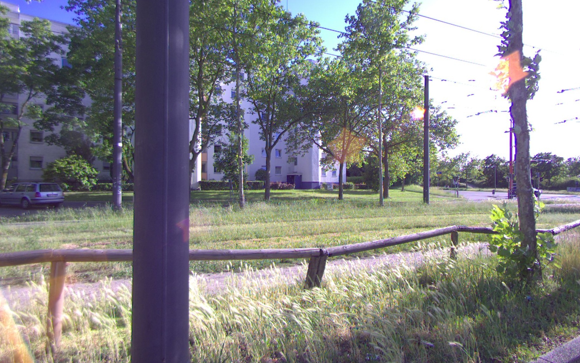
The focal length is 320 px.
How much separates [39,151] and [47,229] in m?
33.8

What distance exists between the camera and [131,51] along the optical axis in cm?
185

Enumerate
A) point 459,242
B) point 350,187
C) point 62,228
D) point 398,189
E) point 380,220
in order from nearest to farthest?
point 459,242 → point 62,228 → point 380,220 → point 350,187 → point 398,189

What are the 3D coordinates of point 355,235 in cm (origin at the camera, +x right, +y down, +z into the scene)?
(165, 132, 807)

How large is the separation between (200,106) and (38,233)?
47.4 feet

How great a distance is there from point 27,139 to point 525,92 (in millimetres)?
43564

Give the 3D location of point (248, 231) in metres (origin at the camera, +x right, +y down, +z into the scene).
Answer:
(-1.11, 1.28, 8.47)

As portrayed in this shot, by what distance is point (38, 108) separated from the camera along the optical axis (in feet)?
93.5

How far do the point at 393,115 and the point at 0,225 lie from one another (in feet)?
93.3

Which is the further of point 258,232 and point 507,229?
point 258,232

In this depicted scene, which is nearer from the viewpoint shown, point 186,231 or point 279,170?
point 186,231

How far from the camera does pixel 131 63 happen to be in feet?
5.80

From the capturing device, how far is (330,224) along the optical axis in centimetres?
1009

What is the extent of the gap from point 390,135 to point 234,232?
96.0ft

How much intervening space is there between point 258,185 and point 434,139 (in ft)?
76.7

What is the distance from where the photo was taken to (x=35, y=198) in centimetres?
1707

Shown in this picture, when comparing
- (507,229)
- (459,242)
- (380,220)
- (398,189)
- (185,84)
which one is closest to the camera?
(185,84)

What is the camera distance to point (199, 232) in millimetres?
7850

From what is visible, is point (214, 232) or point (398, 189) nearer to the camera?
point (214, 232)

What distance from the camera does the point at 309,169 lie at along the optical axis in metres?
51.6

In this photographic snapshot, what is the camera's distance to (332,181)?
53346mm

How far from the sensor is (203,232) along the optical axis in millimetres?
8061

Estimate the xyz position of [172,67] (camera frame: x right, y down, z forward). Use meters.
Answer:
(-0.69, -0.64, 1.86)
